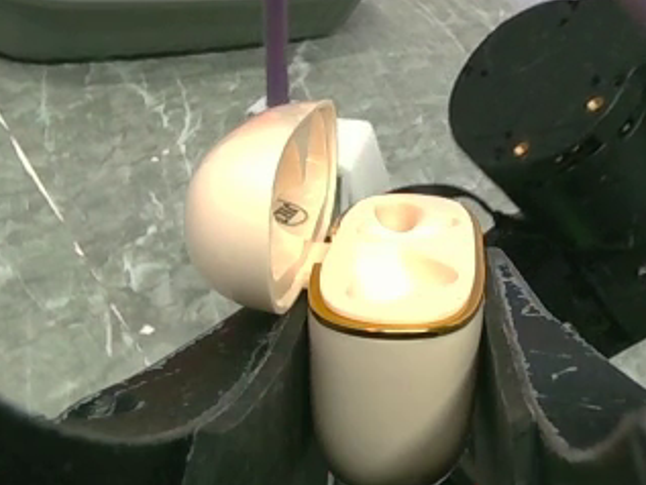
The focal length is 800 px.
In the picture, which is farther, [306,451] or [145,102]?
[145,102]

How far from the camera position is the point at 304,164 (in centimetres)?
12.3

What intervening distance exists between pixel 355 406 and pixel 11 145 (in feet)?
1.288

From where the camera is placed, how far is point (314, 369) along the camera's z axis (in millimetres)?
106

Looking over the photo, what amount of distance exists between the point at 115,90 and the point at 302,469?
44.9 cm

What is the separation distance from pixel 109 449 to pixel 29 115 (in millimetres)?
460

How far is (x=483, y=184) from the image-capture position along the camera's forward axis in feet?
1.989

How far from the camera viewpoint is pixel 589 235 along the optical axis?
0.219 m

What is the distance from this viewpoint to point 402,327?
0.099 metres

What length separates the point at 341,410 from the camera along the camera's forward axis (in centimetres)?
10.6

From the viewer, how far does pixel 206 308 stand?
1.408 feet

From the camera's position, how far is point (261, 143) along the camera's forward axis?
0.101 meters

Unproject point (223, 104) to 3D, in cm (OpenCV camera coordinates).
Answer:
(-6.6, -9.3, 54.3)

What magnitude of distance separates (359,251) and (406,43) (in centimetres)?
62.1

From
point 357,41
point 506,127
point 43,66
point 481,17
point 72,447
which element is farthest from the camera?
point 481,17

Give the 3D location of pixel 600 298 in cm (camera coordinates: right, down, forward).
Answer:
(8.9, 1.8, 24.9)

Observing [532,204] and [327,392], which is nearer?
[327,392]

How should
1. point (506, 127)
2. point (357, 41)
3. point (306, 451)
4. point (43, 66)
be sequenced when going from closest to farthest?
1. point (306, 451)
2. point (506, 127)
3. point (43, 66)
4. point (357, 41)

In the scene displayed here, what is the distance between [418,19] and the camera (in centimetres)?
74.5

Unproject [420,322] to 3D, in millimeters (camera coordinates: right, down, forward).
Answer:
(12, 10, 99)

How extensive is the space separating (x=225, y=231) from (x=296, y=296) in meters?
0.020

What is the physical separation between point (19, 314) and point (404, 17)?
47.5cm

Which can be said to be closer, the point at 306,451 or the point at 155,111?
the point at 306,451
